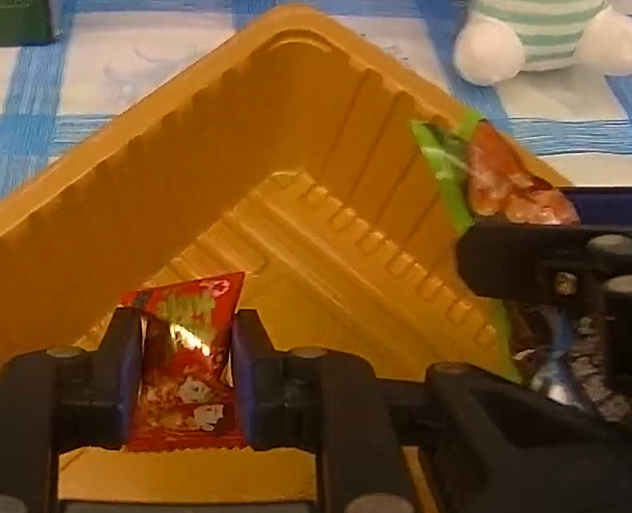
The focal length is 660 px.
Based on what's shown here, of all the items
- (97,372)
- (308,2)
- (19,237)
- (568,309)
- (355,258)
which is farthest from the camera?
(308,2)

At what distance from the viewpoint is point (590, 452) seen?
0.245 feet

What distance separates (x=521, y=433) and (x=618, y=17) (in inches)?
12.36

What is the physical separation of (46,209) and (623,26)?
1.003 ft

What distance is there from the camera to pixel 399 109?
25.2 centimetres

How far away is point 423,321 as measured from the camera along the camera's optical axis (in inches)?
10.66

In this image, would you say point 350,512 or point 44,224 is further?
point 44,224

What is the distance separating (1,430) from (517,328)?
132 mm

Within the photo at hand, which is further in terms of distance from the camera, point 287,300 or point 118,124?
point 287,300

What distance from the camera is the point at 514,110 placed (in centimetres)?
35.0

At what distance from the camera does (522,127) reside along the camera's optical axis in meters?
0.34

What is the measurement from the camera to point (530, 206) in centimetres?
16.8

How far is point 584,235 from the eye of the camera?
0.461 feet

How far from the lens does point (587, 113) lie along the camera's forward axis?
1.181 ft

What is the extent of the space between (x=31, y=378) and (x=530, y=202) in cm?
12.9

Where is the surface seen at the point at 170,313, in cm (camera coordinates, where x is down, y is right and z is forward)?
(1.4, -3.3, 15.0)

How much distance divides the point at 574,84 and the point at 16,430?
14.86 inches

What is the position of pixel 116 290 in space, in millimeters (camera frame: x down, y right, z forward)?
(14, -76, 246)

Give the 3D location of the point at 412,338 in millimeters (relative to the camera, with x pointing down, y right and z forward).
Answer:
(34, 40, 266)

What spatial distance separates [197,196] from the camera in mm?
259

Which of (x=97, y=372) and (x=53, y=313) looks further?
(x=53, y=313)

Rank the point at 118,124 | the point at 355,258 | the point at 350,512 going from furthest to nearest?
the point at 355,258, the point at 118,124, the point at 350,512

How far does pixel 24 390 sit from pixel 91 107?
0.25m
